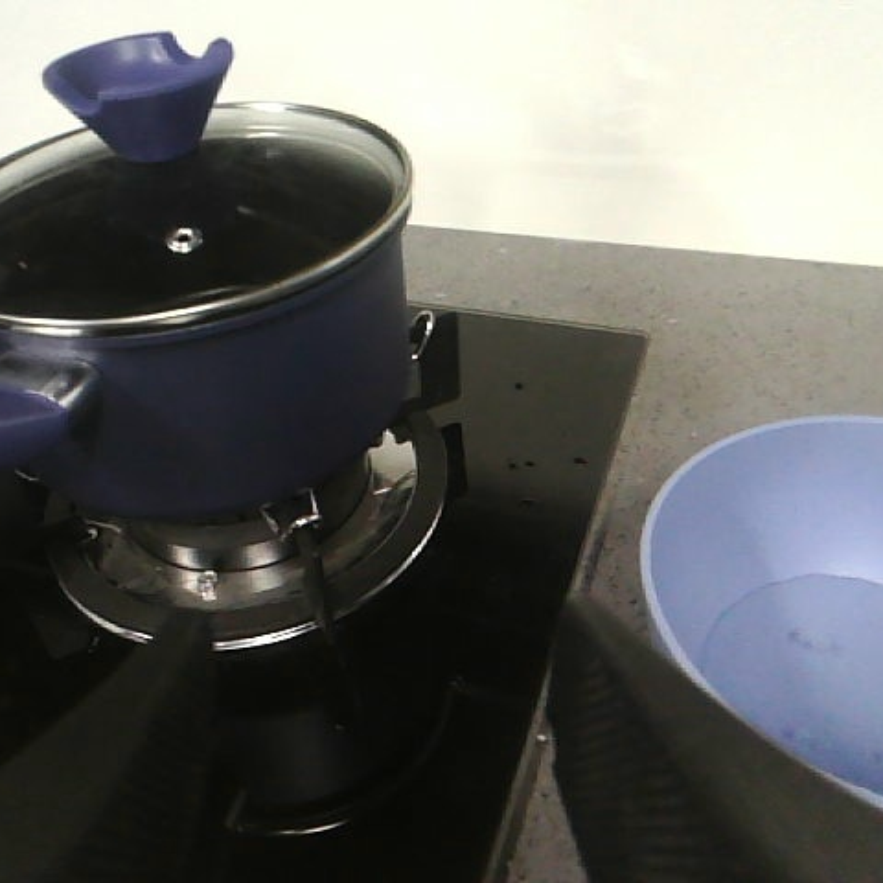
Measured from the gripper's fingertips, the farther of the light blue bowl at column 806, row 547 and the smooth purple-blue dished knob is the light blue bowl.
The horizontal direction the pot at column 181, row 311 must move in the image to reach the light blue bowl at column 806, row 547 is right.
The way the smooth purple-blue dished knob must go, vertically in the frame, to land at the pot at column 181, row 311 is down.
